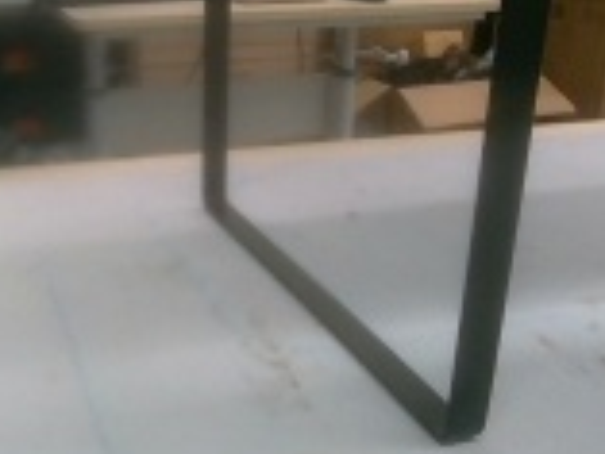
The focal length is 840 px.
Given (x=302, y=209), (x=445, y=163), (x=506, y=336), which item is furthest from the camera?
(x=445, y=163)

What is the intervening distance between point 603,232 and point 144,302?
0.686ft

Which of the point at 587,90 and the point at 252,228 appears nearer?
the point at 252,228

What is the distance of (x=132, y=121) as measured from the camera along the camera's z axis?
5.832 ft

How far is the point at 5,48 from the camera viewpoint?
214.1 cm

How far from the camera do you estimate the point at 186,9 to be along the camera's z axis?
1.38 m

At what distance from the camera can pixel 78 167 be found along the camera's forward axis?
1.465ft

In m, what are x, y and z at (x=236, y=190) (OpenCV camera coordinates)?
(-0.034, -0.018, 0.421)

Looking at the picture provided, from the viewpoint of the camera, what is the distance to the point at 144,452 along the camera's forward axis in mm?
220

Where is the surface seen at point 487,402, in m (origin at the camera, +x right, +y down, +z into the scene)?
(0.047, 0.046, 0.232)

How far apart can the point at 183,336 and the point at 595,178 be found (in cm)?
27.2

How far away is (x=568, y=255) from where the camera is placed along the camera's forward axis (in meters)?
0.36

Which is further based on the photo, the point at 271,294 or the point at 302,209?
the point at 302,209

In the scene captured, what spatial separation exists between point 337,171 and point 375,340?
19.4cm

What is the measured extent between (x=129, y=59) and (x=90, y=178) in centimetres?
138.5

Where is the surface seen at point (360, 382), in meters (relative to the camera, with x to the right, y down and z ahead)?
(0.016, 0.047, 0.261)

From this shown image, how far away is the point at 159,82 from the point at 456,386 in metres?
1.64

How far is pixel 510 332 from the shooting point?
11.73 inches

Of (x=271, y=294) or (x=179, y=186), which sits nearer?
(x=271, y=294)

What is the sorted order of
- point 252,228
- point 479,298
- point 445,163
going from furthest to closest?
1. point 445,163
2. point 252,228
3. point 479,298

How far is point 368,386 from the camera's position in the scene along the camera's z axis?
0.26 m

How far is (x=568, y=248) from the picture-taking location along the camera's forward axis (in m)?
0.37
